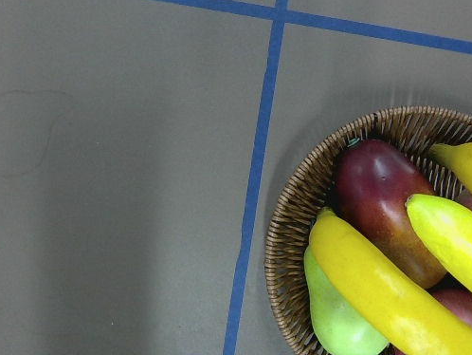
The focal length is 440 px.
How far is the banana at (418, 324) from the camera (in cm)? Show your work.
True span: about 3.7 cm
Endpoints: (398, 349), (437, 302)
Span in pixels = sqrt((437 - 398)^2 + (349 - 302)^2) = 61 px
Distance = focal length * true span / span in pixels = 440 * 3.7 / 61 = 26.7 cm
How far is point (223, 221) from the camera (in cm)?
36.4
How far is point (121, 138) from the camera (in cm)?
35.5
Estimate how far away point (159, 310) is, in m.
0.365
